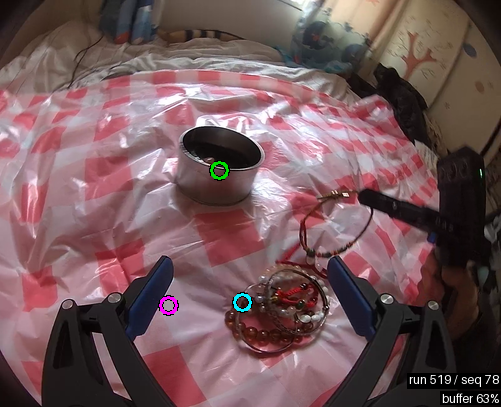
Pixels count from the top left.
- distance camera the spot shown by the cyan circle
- 15.5 cm
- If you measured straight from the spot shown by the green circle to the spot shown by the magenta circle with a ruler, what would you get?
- 12.7 cm
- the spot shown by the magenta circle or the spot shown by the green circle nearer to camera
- the spot shown by the magenta circle
